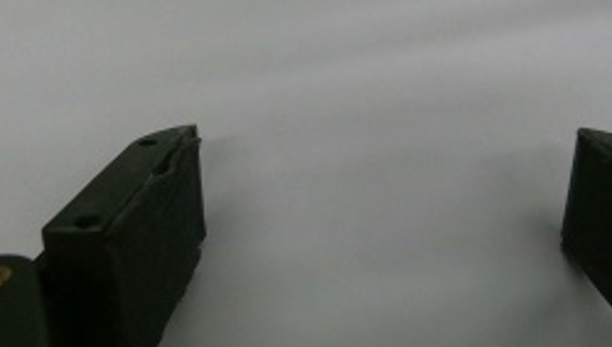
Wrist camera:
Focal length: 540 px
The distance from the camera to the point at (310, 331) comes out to 0.10 metres.
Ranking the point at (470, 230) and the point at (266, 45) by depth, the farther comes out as the point at (266, 45).
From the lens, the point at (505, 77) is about 0.12 metres away.
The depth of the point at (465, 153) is 0.11 metres.
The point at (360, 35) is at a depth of 0.13 metres.
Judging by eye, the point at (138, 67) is 0.13 metres from the camera.
